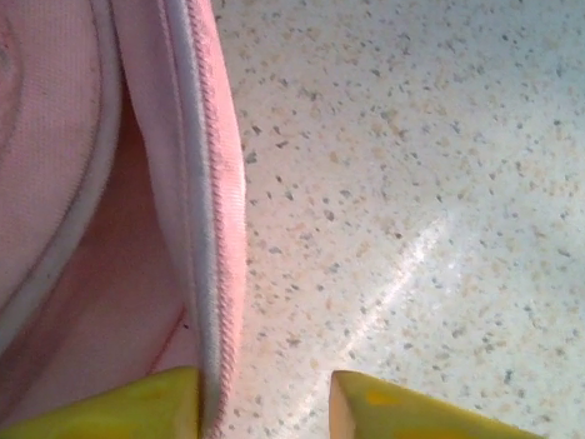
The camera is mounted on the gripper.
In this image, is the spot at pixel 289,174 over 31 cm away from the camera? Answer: no
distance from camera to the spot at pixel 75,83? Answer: 13.6 cm.
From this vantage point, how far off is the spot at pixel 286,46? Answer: Somewhere near 17.1 cm.
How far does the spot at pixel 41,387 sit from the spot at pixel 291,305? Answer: The distance is about 8.2 cm.
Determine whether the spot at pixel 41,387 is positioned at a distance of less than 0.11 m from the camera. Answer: no
